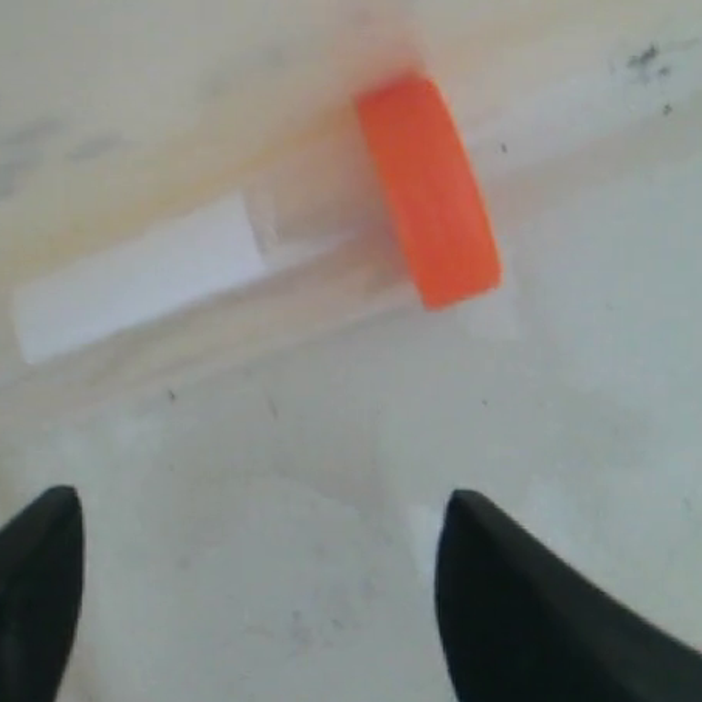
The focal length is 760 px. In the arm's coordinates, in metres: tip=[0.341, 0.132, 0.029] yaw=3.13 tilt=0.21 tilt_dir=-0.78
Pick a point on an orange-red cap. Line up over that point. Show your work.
Orange-red cap: at (411, 132)
Spot straight below the gripper: (284, 476)
Error right in the picture ≈ 0.019 m
Error up in the picture ≈ 0.062 m
Picture right, in the arm's axes = (cos(yaw), sin(yaw)) = (cos(3.13), sin(3.13)) = (-1.000, 0.012)
Picture up, in the arm's axes = (-sin(yaw), cos(yaw)) = (-0.012, -1.000)
Move = error right × picture right + error up × picture up = 0.019 × (-1.000, 0.012) + 0.062 × (-0.012, -1.000) = (-0.020, -0.062) m
Target = tip + move = (0.341, 0.132) + (-0.020, -0.062) = (0.321, 0.070) m
Length of the move = √((-0.020)² + (-0.062)²) = 0.065 m
Lined up already (within 0.02 m)? 0.065 ≥ 0.02, so no
